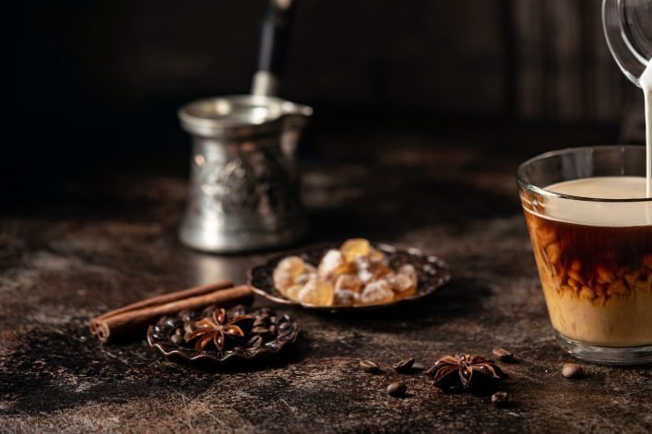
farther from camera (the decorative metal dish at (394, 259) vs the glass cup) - the decorative metal dish
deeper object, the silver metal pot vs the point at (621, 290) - the silver metal pot
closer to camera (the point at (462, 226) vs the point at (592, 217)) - the point at (592, 217)
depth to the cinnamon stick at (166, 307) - 75.1 cm
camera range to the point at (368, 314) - 75.6 cm
